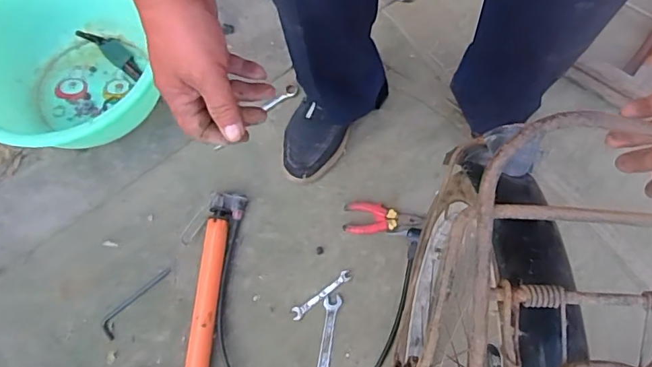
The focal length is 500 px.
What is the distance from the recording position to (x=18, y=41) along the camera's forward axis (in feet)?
3.08

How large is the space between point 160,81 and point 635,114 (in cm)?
38.6

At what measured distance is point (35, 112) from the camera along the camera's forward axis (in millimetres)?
891

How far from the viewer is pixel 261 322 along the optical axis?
0.80 metres

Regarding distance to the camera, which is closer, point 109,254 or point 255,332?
point 255,332

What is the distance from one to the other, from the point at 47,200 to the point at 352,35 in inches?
24.04

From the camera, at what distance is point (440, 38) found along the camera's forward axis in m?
0.98

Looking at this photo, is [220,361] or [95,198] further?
[95,198]

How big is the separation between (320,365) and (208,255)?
0.25 metres

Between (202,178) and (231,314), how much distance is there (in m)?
0.24

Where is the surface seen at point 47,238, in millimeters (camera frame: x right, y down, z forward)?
(-467, 94, 888)

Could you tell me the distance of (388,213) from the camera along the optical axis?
0.84 m

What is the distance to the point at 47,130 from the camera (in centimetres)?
87.9

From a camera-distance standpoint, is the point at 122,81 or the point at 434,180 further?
the point at 122,81

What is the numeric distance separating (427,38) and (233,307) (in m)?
0.63

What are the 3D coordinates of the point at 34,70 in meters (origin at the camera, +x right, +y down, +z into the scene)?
(-0.508, -0.197, 0.941)

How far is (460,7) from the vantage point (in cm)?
101.2

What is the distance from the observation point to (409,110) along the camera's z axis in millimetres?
923

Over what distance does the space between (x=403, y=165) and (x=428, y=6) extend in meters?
0.37

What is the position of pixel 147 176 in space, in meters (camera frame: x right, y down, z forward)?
(-0.310, -0.012, 0.911)

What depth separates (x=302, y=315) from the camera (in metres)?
0.80
